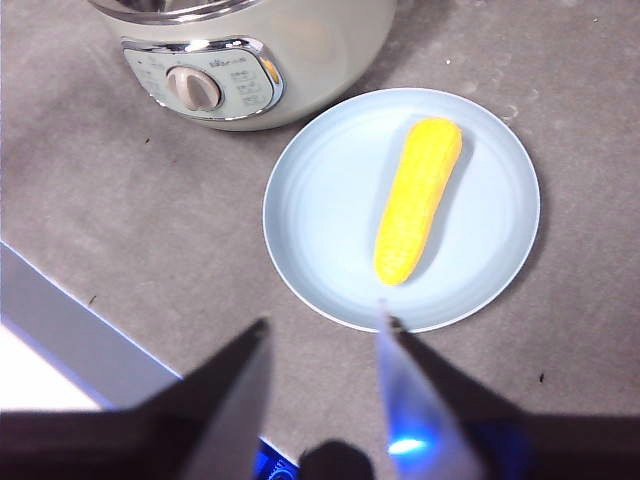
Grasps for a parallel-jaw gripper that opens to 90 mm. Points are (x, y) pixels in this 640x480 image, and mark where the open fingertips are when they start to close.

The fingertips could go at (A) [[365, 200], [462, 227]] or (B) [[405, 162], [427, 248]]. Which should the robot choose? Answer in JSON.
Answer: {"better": "A", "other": "too_narrow"}

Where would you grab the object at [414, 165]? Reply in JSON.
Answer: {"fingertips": [[378, 197], [451, 217]]}

